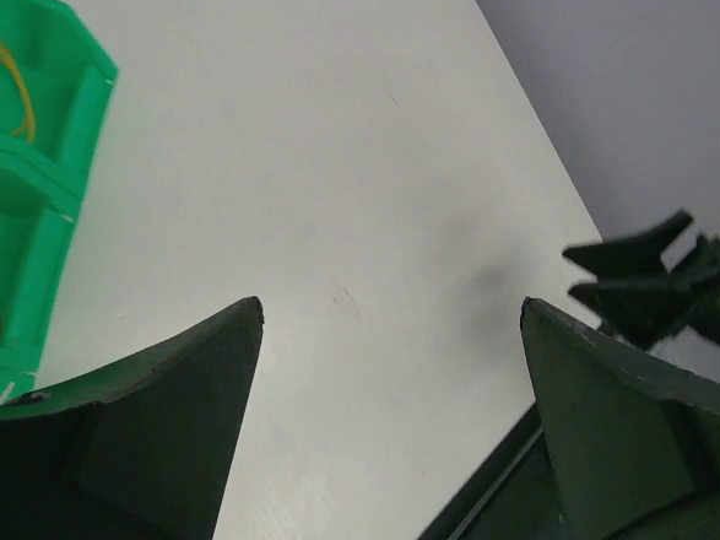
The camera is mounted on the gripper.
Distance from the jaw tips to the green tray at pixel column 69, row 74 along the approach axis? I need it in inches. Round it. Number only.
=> 11
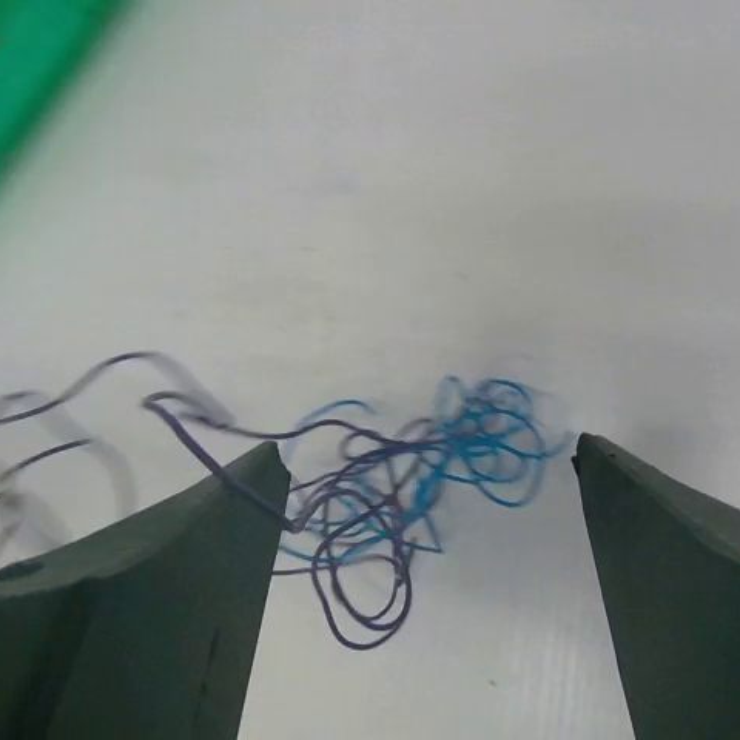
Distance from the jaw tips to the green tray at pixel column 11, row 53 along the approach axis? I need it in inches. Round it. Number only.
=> 11
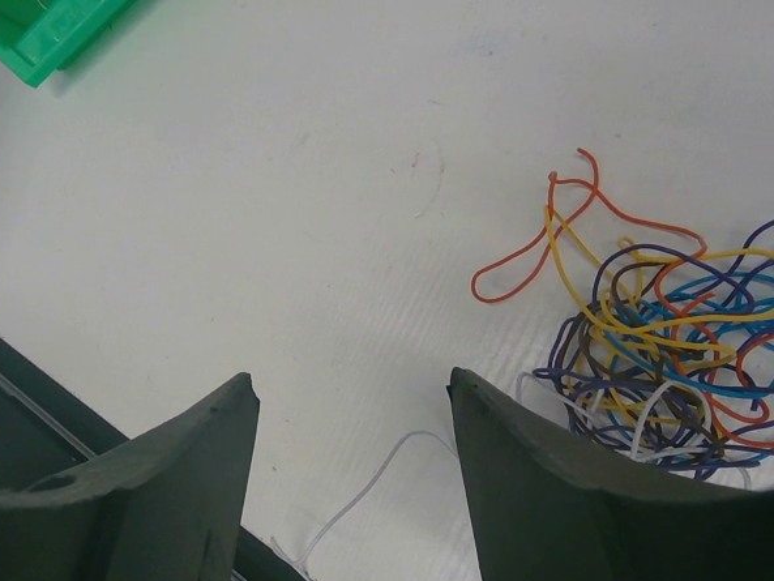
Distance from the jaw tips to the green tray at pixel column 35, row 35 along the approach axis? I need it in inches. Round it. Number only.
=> 13
